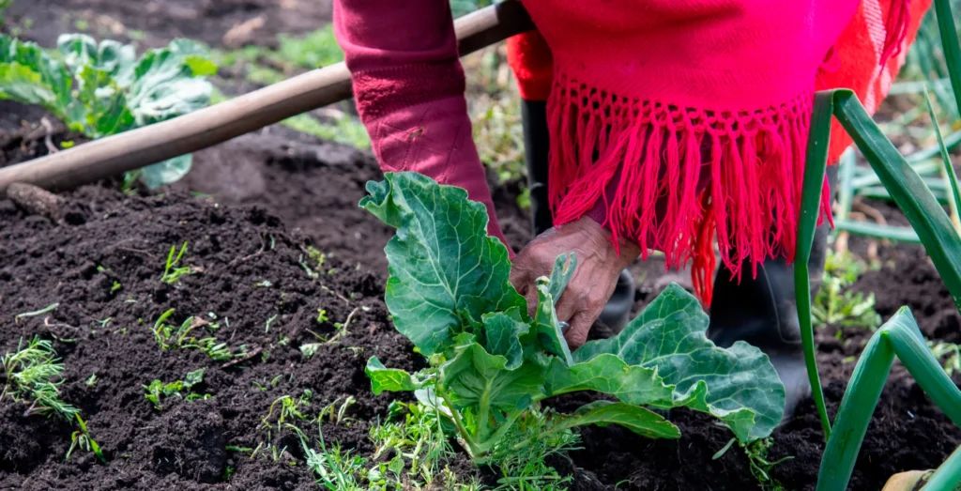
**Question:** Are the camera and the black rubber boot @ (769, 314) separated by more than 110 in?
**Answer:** No

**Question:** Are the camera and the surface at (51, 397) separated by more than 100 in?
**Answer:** No

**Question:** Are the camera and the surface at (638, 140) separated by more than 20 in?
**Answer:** Yes

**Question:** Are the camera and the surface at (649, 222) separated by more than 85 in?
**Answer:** No

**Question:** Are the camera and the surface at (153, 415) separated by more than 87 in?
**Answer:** No

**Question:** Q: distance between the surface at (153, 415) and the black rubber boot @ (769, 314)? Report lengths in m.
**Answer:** 0.562

